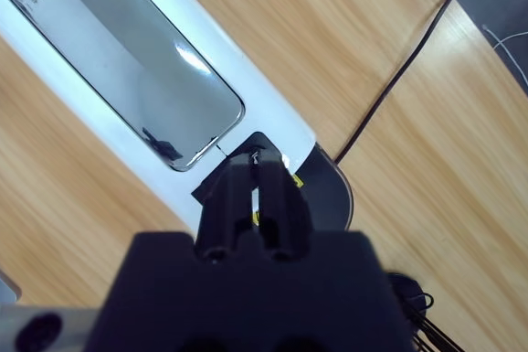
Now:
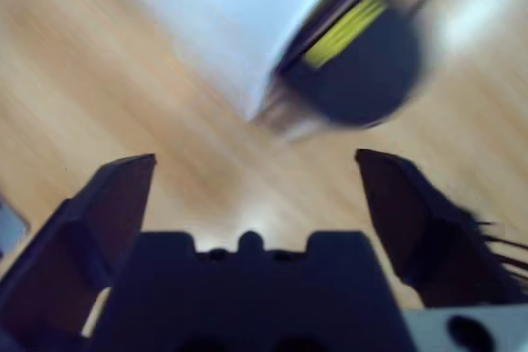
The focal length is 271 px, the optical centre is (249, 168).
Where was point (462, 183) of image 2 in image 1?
[406, 253]
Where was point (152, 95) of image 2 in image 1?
[126, 176]
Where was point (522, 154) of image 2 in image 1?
[464, 227]
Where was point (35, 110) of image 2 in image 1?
[20, 189]
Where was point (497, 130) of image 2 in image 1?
[442, 205]
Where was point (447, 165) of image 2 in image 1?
[393, 238]
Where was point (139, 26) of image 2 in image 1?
hidden
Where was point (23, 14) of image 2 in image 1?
[4, 99]
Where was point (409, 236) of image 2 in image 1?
on the gripper
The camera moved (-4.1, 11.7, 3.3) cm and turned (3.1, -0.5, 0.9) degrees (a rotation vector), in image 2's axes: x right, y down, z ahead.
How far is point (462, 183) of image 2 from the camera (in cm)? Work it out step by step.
Same point in image 1: (406, 253)
Lens distortion: small
With the camera's turn undone = (406, 253) rotated by (-3.1, 0.5, -0.9) degrees = (414, 267)
Shift in y = 267 - 183 = 84 px
Pixels from centre = 267 - 168 = 99 px
Depth = (focal length * move down - pixels from centre * move ahead) / shift = (271 * 11.7 - 99 * 3.3) / 84 = (3170.7 - 326.7) / 84 = 2844 / 84 = 33.9 cm
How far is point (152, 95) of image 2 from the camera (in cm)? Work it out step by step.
Same point in image 1: (126, 176)
Lens distortion: small
With the camera's turn undone = (126, 176) rotated by (-3.1, 0.5, -0.9) degrees = (129, 193)
Shift in y = 193 - 95 = 98 px
Pixels from centre = 193 - 168 = 25 px
Depth = (focal length * move down - pixels from centre * move ahead) / shift = (271 * 11.7 - 25 * 3.3) / 98 = (3170.7 - 82.5) / 98 = 3088.2 / 98 = 31.5 cm
